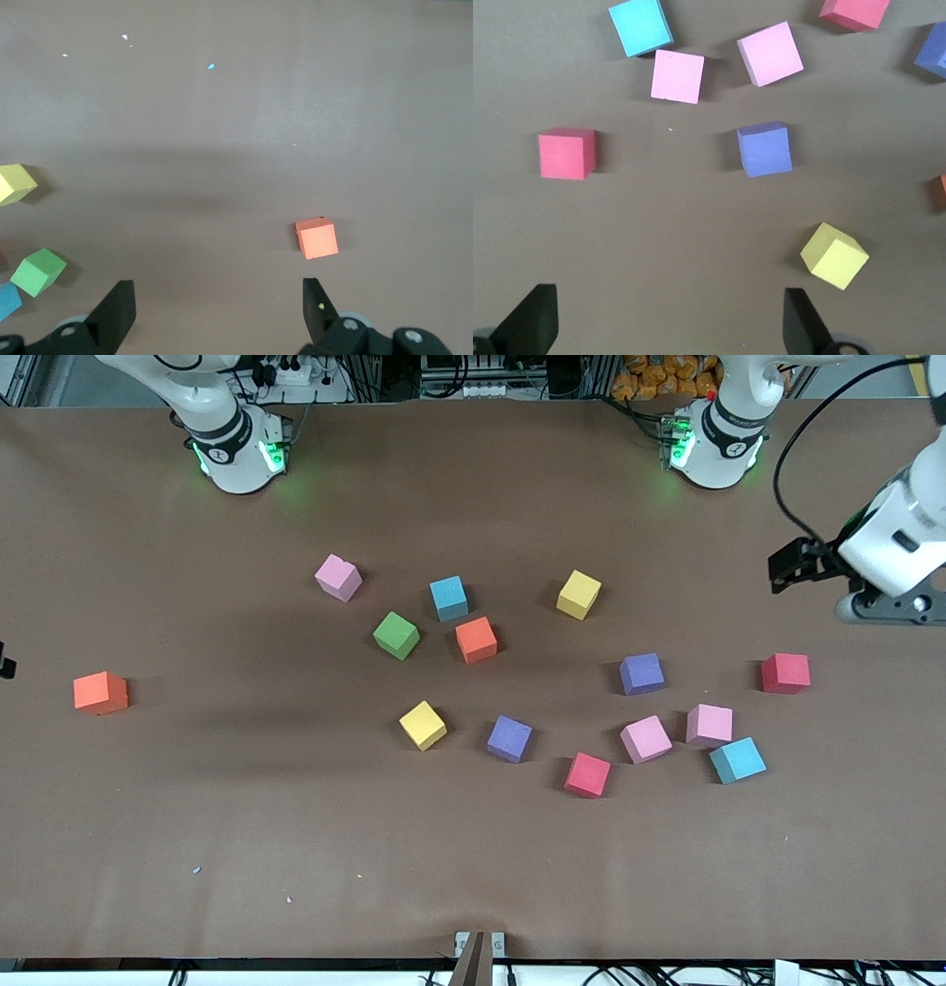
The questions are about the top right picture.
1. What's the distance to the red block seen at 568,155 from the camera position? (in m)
0.505
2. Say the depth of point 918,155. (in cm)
57.9
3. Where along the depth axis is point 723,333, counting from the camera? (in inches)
26.1
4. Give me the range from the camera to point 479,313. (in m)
0.645
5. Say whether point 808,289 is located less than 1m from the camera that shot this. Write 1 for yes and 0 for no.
1
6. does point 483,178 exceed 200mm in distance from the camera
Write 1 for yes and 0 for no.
1
